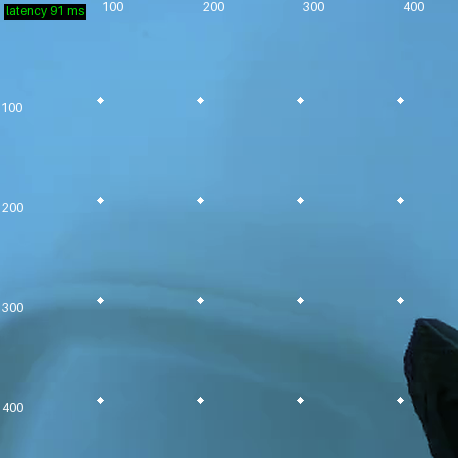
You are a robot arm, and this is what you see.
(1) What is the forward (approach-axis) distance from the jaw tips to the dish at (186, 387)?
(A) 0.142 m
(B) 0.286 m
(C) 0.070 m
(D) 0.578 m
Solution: (C) 0.070 m
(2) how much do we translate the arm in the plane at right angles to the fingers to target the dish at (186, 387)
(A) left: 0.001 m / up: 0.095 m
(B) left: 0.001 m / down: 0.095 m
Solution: (B) left: 0.001 m / down: 0.095 m
